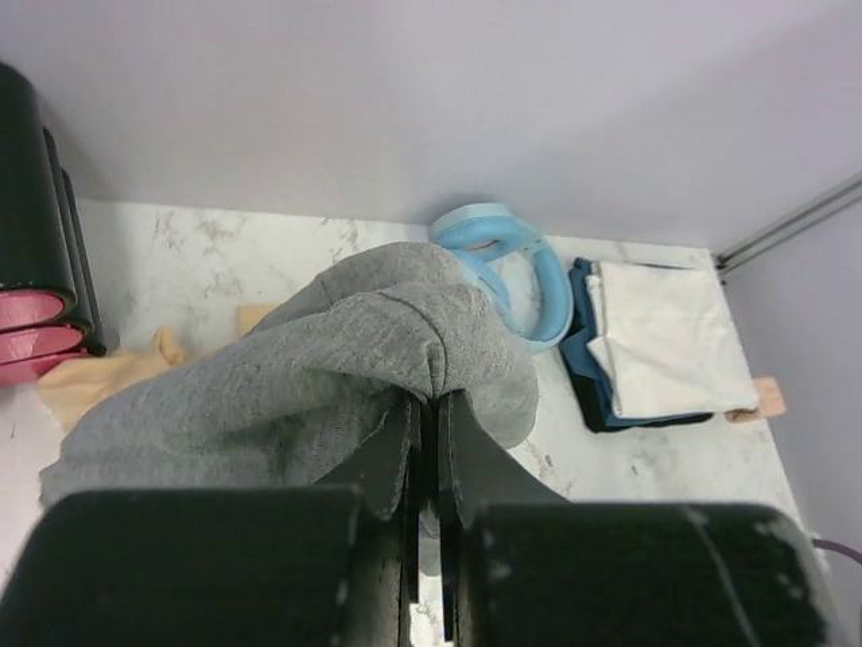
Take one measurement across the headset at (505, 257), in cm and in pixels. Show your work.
Physical span ≈ 20.4 cm
Edges: (462, 207), (567, 330)
Span in the image = √((567 − 462)² + (330 − 207)²) = 162 px
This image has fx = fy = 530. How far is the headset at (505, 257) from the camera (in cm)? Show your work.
Distance = focal length × physical span / span in the image = 530 × 20.4 / 162 = 66.7 cm
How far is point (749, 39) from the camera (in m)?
0.477
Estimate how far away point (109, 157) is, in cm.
50.4
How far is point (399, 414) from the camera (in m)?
0.114
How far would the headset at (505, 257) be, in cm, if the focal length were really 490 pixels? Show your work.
Distance = focal length × physical span / span in the image = 490 × 20.4 / 162 = 61.7 cm
